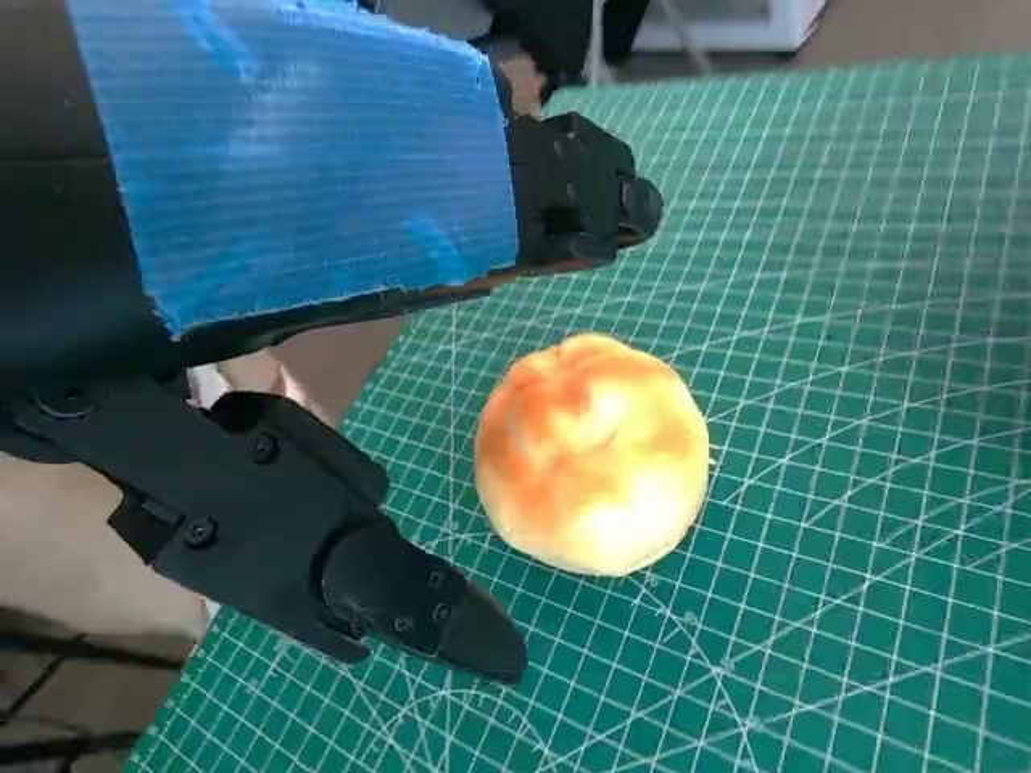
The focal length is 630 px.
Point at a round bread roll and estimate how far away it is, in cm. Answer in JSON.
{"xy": [595, 453], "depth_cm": 18.0}
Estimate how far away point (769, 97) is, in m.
0.306
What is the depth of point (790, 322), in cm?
23.2
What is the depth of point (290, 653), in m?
0.230
